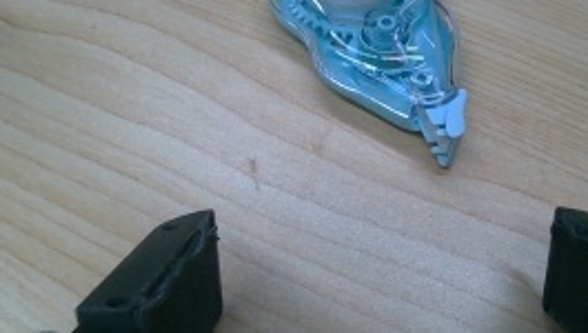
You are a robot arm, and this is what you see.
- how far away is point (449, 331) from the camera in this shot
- About 10 cm from the camera.
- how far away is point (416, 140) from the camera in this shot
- About 13 cm from the camera.
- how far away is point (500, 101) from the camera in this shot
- About 13 cm from the camera.
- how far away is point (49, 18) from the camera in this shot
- About 16 cm from the camera.
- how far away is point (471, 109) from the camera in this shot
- About 13 cm from the camera.
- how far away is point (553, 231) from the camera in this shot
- About 8 cm from the camera.
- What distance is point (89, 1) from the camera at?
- Its depth is about 17 cm.
